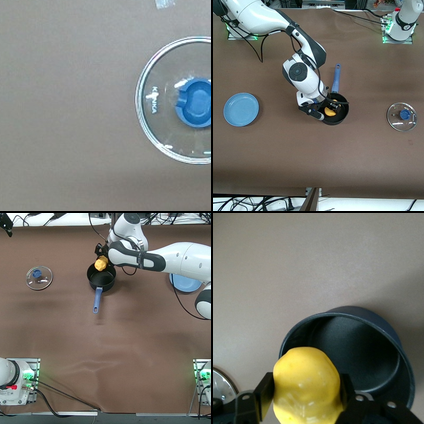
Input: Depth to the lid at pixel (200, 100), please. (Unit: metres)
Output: 0.498
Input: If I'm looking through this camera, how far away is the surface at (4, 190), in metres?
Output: 0.616
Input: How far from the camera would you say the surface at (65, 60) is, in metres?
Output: 0.582
